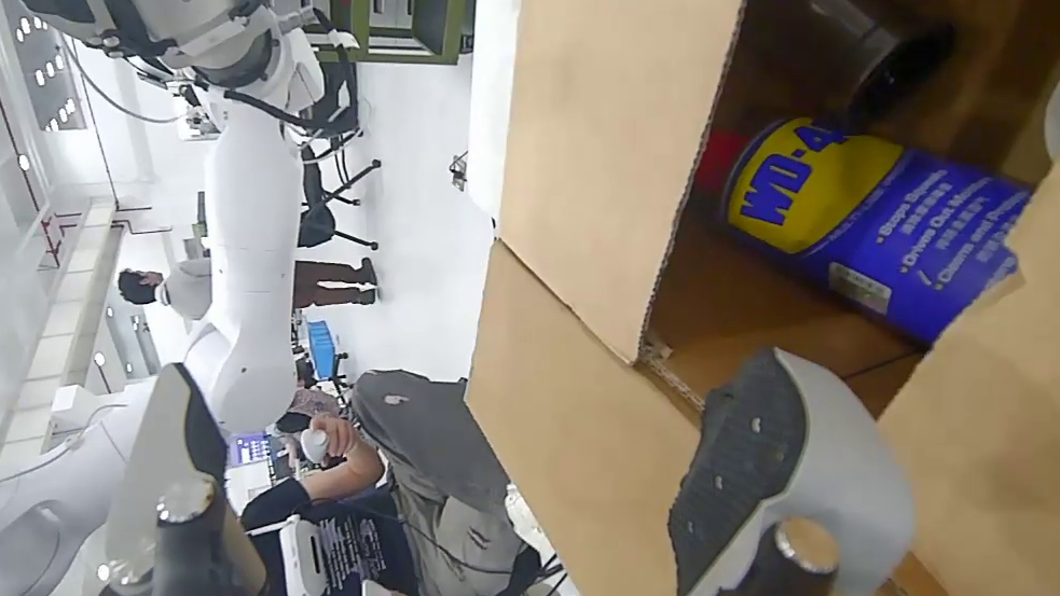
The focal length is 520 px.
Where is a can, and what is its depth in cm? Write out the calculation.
Pixel: (881, 223)
Edges: (841, 296), (903, 146)
Apparent size = √((903 - 841)² + (296 - 146)²) = 162 px
Real size ≈ 6.4 cm
Distance from the camera = focal length × real size / apparent size = 520 × 6.4 / 162 = 20.5 cm
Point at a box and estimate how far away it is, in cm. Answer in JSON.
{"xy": [617, 290], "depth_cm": 18.5}
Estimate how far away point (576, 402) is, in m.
0.229
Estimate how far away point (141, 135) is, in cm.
537.1
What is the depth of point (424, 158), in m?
2.344
